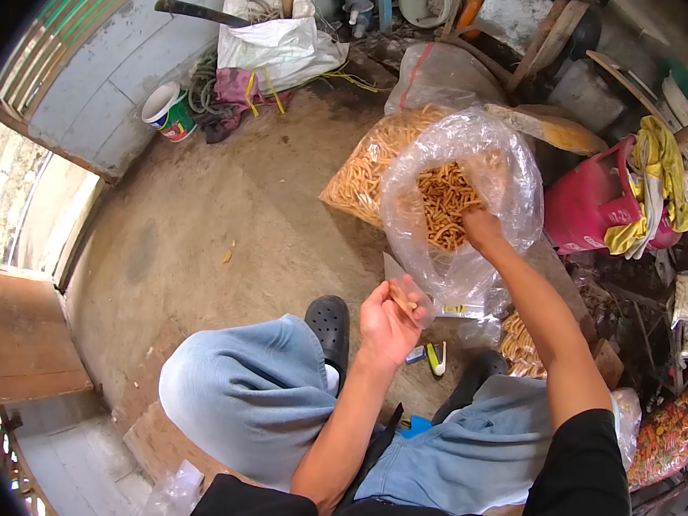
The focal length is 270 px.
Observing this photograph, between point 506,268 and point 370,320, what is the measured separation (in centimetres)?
23.8

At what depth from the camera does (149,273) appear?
81.2 cm

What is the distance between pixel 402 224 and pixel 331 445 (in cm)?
37.5

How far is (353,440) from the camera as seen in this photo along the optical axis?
0.296 metres

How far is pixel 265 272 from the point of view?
74.2 centimetres

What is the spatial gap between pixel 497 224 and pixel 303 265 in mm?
488

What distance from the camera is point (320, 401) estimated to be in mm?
331

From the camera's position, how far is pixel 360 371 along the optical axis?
1.067ft

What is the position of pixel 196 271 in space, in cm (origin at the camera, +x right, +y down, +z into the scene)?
(-46.4, 3.8, 76.6)

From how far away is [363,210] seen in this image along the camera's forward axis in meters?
0.618

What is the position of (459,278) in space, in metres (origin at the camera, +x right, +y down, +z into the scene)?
(0.253, 0.043, 0.562)

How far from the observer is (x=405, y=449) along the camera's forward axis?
39.2 centimetres

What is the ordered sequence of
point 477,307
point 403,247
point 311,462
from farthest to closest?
point 477,307 → point 403,247 → point 311,462

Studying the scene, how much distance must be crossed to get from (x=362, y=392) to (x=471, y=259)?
1.359ft

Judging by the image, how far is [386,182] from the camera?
463 mm

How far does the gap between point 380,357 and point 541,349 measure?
0.219 meters

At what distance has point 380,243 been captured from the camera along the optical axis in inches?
27.86

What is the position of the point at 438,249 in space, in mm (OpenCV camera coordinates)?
(215, -22, 601)

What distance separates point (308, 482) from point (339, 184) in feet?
1.965

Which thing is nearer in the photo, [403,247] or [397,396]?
[403,247]

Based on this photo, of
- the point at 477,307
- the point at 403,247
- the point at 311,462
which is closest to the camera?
the point at 311,462

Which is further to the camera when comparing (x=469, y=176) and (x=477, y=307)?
(x=477, y=307)

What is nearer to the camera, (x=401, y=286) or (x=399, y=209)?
(x=401, y=286)
